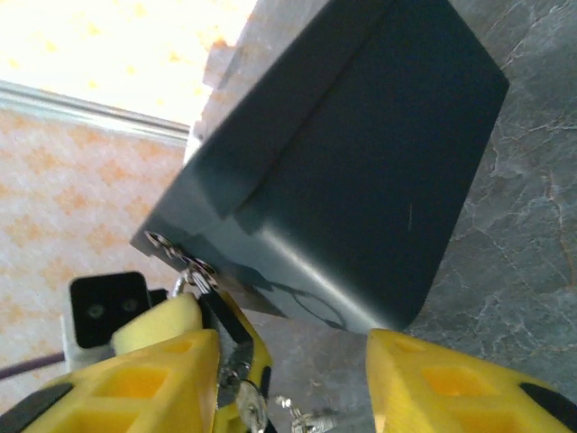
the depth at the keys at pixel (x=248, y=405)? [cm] Somewhere near 13.5 cm.
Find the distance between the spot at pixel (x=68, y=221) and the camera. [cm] The depth is 66.7 cm.
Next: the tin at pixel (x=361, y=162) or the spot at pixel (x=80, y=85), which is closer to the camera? the tin at pixel (x=361, y=162)
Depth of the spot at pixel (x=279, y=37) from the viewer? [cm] I'd say 39.4 cm.
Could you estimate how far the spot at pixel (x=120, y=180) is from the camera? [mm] Roughly 735 mm from the viewpoint.
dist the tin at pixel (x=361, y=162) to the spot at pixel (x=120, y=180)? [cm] Somewhere around 74.3 cm.
